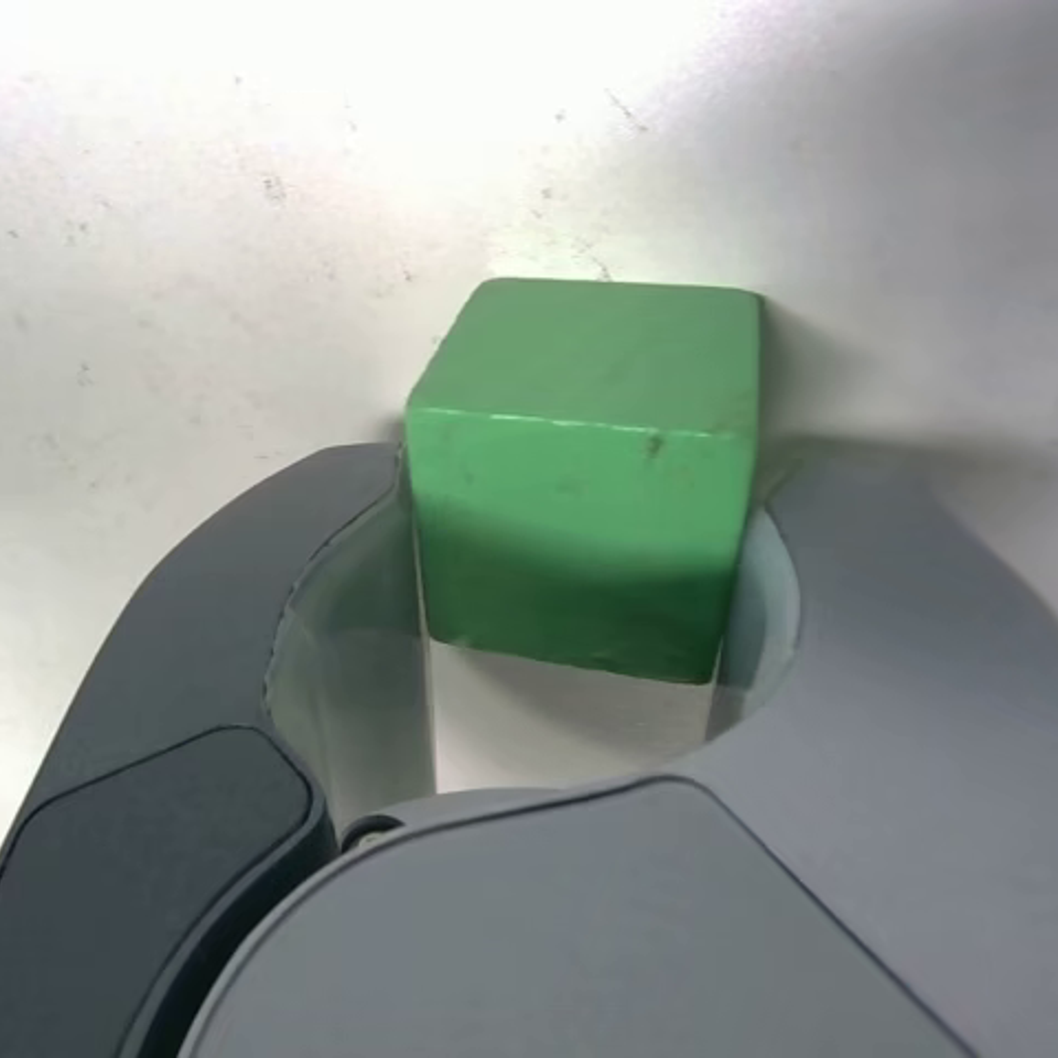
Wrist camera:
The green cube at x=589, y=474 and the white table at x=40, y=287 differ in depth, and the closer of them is the green cube.
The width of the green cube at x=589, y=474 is 0.04 metres.
